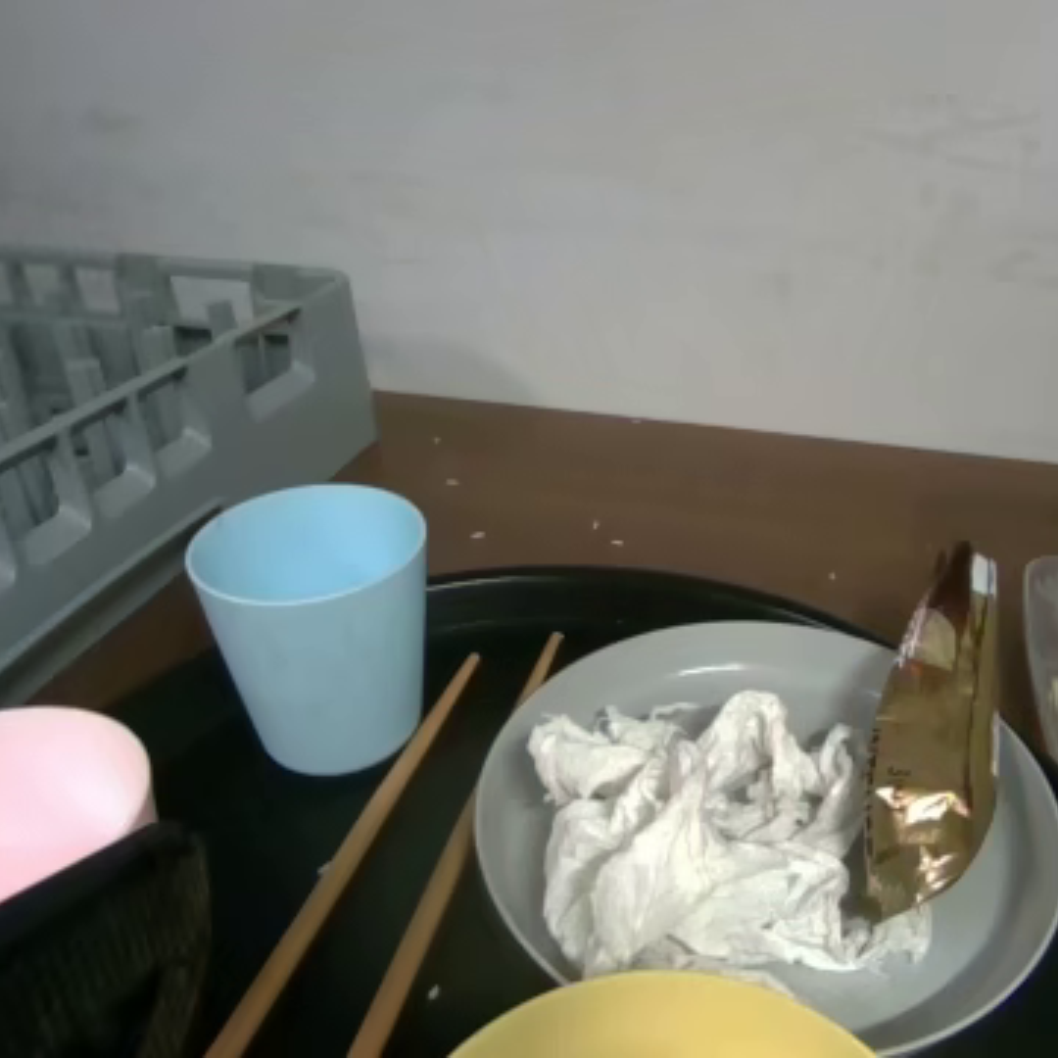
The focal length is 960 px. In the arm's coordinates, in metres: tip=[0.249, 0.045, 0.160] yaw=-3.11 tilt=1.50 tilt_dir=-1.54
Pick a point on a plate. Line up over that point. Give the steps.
Plate: pixel (1018, 886)
Spot straight below the gripper: below the image
Offset right in the image ≈ 0.116 m
Offset up in the image ≈ 0.141 m
Image right, in the arm's axes = (cos(yaw), sin(yaw)) = (cos(-3.11), sin(-3.11)) = (-1.000, -0.032)
Image up, in the arm's axes = (-sin(yaw), cos(yaw)) = (0.032, -1.000)
Move = offset right × image right + offset up × image up = 0.116 × (-1.000, -0.032) + 0.141 × (0.032, -1.000) = (-0.111, -0.145) m
New position = tip + move = (0.249, 0.045) + (-0.111, -0.145) = (0.138, -0.100) m
Distance to move = √((-0.111)² + (-0.145)²) = 0.183 m
Lined up to begin with (within 0.02 m)? 0.183 ≥ 0.02, so no
